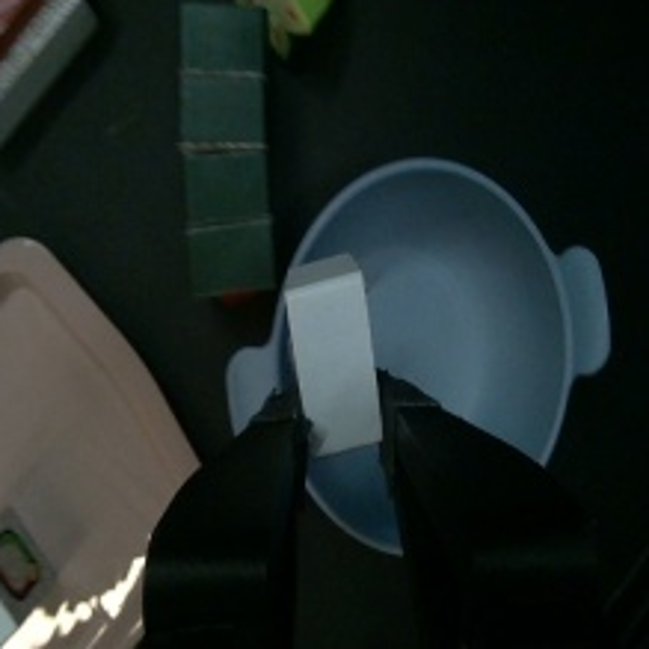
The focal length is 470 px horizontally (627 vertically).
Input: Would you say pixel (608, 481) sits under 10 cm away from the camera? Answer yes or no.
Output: No
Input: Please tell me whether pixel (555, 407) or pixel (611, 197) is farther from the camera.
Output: pixel (611, 197)
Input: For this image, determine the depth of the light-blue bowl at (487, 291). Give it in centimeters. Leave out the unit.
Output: 22.2
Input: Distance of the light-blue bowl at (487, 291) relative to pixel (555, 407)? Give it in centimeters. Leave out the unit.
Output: 5.0
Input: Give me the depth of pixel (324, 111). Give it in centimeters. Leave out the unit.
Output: 23.1
